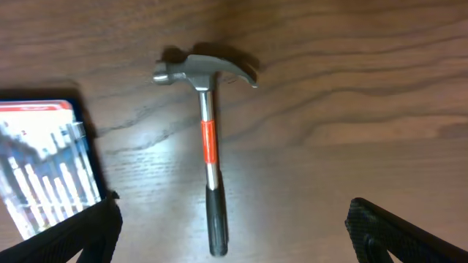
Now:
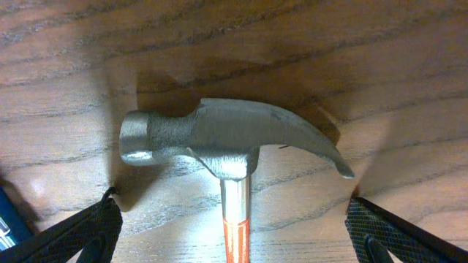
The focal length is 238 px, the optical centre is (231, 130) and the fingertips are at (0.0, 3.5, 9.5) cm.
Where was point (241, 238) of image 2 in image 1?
[210, 132]
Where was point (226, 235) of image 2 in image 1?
[202, 132]
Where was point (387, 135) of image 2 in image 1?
[280, 75]
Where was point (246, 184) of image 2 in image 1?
[210, 97]
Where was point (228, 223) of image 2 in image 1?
[203, 122]
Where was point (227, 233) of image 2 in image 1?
[203, 129]
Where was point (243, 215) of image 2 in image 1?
[210, 116]
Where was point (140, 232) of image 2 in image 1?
[155, 144]
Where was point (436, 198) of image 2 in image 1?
[316, 115]
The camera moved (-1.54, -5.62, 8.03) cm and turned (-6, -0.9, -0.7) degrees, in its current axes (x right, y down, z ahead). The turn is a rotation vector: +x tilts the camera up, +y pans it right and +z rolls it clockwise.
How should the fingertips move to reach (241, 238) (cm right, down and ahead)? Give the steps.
Same point in image 1: (210, 132)
Lens distortion: small
Corrected for the turn = (210, 132) rotated by (6, 0.9, 0.7) degrees = (214, 107)
Disparity in y = 107 - 238 = -131 px
Pixels from centre = 107 - 130 = -23 px
Depth = (focal length * move down - pixels from centre * move ahead) / disparity = (238 * (-5.62) - (-23) * 8.03) / (-131) = (-1337.56 - (-184.69)) / (-131) = -1152.87 / (-131) = 8.8 cm
Right of the camera = (x - centre x) * depth / focal length = (241 - 231) * 8.8 / 238 = 0.4 cm
Down from the camera = (y - centre y) * depth / focal length = (238 - 130) * 8.8 / 238 = 4.0 cm
Offset = (right, down, depth) - fingertips = (0.4, 4.0, 8.8) - (0.0, 3.5, 9.5) = (0.4, 0.5, -0.7) cm
Between the fingers? yes
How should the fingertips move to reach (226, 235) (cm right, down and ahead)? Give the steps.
Same point in image 1: (202, 132)
Lens distortion: small
Corrected for the turn = (202, 132) rotated by (6, 0.9, 0.7) degrees = (206, 107)
Disparity in y = 107 - 235 = -128 px
Pixels from centre = 107 - 130 = -23 px
Depth = (focal length * move down - pixels from centre * move ahead) / disparity = (238 * (-5.62) - (-23) * 8.03) / (-128) = (-1337.56 - (-184.69)) / (-128) = -1152.87 / (-128) = 9.0 cm
Right of the camera = (x - centre x) * depth / focal length = (226 - 231) * 9.0 / 238 = -0.2 cm
Down from the camera = (y - centre y) * depth / focal length = (235 - 130) * 9.0 / 238 = 4.0 cm
Offset = (right, down, depth) - fingertips = (-0.2, 4.0, 9.0) - (0.0, 3.5, 9.5) = (-0.2, 0.5, -0.5) cm
Between the fingers? yes
